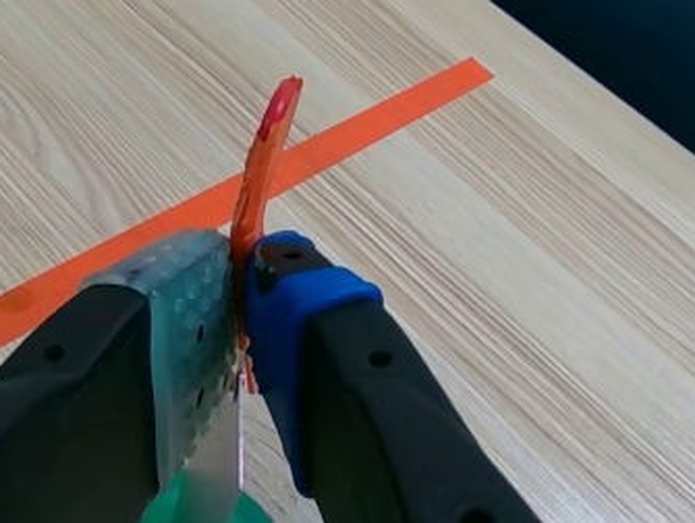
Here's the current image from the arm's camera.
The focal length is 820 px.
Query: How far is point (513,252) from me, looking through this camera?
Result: 40.1 centimetres.
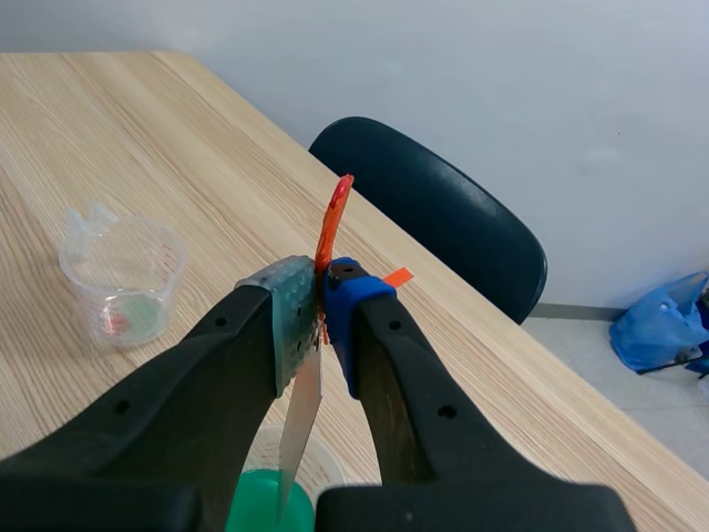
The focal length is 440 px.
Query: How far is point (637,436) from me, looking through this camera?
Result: 50.1 centimetres.
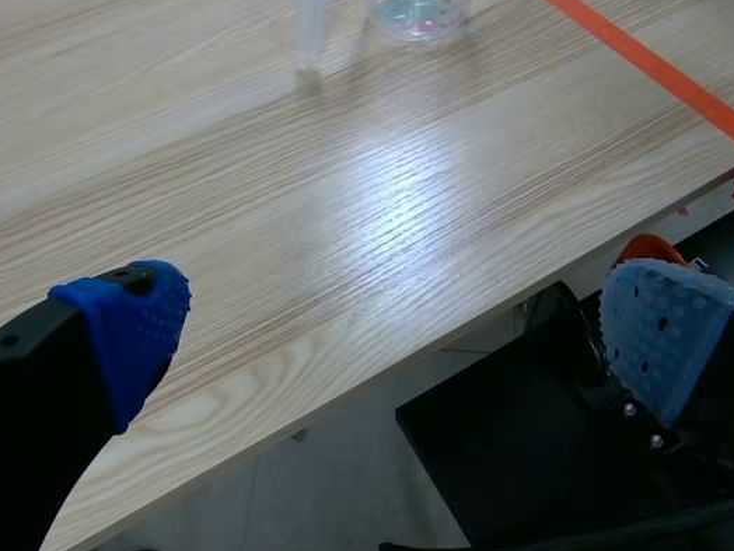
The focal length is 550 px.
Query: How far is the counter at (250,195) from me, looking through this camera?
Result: 32.4 centimetres.
